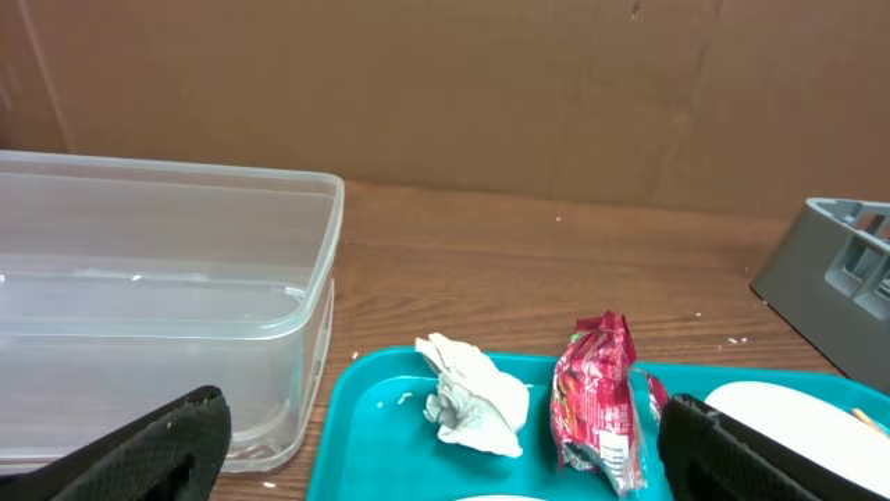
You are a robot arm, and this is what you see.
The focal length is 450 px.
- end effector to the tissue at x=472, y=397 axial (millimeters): 126
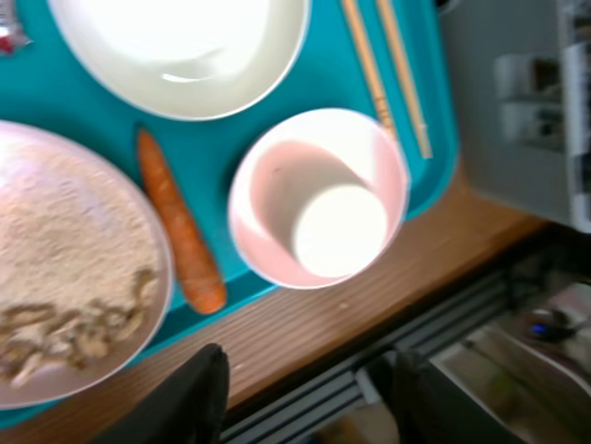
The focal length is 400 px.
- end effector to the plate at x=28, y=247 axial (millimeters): 135
